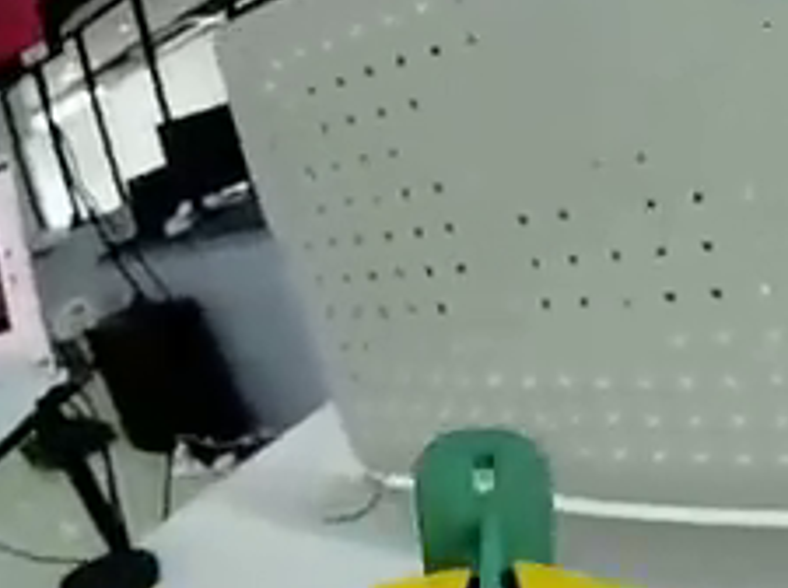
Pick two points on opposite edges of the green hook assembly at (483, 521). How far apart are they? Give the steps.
Actual size ≈ 2.5 cm
Opposite edges: (418, 521), (555, 521)
Apparent size = 555 - 418 = 137 px
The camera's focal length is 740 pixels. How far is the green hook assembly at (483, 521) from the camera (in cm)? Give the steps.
Distance from the camera = focal length · actual size / apparent size = 740 · 2.5 / 137 = 13.5 cm
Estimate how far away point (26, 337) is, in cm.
67.7
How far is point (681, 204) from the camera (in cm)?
36.3
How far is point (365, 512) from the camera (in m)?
0.531
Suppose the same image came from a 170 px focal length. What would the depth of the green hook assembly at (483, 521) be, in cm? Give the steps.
Distance from the camera = focal length · actual size / apparent size = 170 · 2.5 / 137 = 3.1 cm
